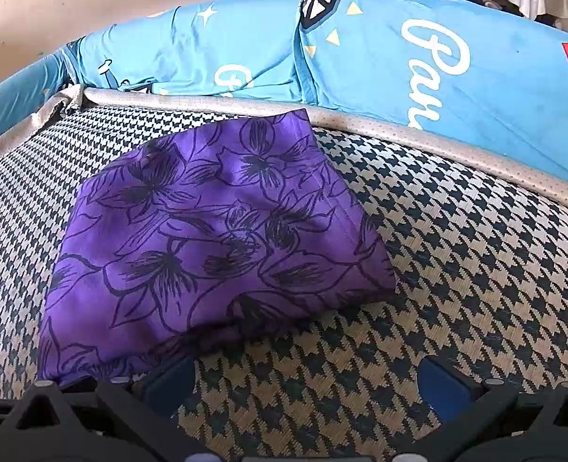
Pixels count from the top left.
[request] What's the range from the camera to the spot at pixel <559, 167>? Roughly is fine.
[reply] It's 29cm away.
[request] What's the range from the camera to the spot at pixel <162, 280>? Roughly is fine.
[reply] It's 22cm away.
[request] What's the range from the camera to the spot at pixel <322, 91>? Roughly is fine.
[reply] It's 43cm away.
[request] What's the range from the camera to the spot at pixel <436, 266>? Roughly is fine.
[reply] It's 25cm away.
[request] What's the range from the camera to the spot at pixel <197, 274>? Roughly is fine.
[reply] It's 22cm away.
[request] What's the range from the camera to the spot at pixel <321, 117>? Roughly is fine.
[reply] It's 42cm away.
